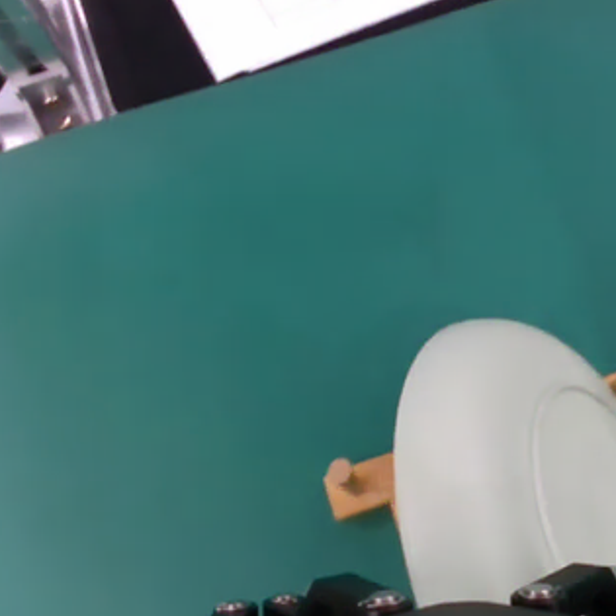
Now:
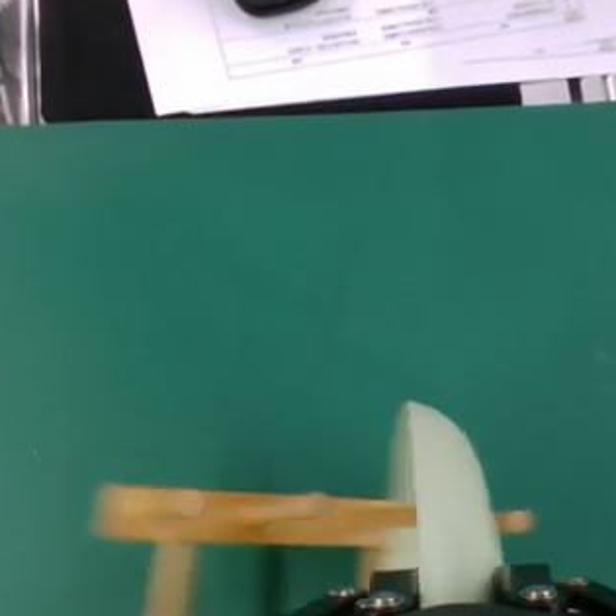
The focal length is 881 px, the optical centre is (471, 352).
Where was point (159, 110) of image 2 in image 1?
[218, 76]
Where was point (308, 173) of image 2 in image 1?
[373, 97]
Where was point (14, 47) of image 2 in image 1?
[70, 48]
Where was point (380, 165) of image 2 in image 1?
[440, 71]
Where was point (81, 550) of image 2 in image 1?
[260, 499]
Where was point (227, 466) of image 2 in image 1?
[373, 391]
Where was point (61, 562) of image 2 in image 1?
[245, 513]
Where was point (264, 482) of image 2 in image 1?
hidden
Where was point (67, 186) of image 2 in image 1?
[155, 168]
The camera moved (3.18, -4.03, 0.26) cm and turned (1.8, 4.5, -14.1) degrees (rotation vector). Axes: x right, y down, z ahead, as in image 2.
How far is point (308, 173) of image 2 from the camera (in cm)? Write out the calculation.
In image 1: (373, 97)
Lens distortion: small
Without the rotation = (373, 97) rotated by (-1.8, -4.5, 14.1) degrees = (366, 100)
Disparity in y = 100 - 173 = -73 px
Pixels from centre = 100 - 352 = -252 px
Depth = (focal length * move down - pixels from centre * move ahead) / disparity = (881 * (-4.03) - (-252) * 0.26) / (-73) = (-3550.43 - (-65.52)) / (-73) = -3484.91 / (-73) = 47.7 cm
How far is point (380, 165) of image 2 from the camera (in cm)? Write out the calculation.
In image 1: (440, 71)
Lens distortion: small
Without the rotation = (440, 71) rotated by (-1.8, -4.5, 14.1) degrees = (437, 93)
Disparity in y = 93 - 165 = -72 px
Pixels from centre = 93 - 352 = -259 px
Depth = (focal length * move down - pixels from centre * move ahead) / disparity = (881 * (-4.03) - (-259) * 0.26) / (-72) = (-3550.43 - (-67.34)) / (-72) = -3483.09 / (-72) = 48.4 cm
